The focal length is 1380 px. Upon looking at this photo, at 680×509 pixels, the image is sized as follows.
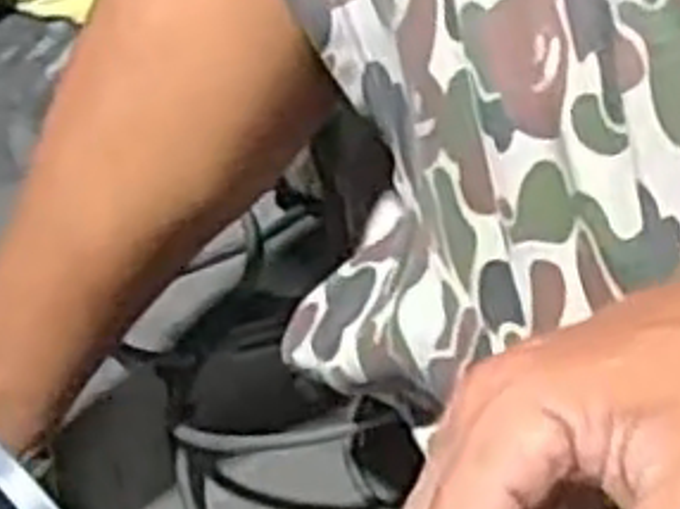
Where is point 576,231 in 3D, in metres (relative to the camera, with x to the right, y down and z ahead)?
(0.072, -0.007, 0.421)

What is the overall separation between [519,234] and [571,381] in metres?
0.122

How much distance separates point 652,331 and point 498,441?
1.69 inches

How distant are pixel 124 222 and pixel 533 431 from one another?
28.8 cm

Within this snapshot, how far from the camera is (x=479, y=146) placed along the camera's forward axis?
455 millimetres

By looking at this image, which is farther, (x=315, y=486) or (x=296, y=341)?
(x=315, y=486)

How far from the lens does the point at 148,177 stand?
550 millimetres

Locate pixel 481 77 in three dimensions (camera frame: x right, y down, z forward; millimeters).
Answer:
(44, -55, 437)

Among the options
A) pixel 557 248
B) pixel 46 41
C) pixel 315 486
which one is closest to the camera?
pixel 557 248

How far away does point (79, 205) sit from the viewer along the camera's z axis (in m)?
0.563

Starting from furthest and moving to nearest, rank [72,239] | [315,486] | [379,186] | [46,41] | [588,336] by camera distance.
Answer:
[46,41] > [315,486] > [379,186] > [72,239] > [588,336]

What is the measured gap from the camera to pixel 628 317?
319 mm

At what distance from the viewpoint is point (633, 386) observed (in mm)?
306

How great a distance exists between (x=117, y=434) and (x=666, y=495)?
48.4 centimetres

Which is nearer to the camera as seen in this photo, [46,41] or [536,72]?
[536,72]

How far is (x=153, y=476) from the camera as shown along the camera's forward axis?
0.735 m

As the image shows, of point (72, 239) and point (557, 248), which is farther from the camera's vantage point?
point (72, 239)

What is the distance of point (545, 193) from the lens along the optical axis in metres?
0.425

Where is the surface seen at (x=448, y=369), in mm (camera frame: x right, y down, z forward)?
(39, 42, 501)

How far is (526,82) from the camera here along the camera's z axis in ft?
1.413

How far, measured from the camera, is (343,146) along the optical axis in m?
0.638

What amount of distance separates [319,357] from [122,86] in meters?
0.144

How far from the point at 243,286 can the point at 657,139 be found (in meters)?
0.398
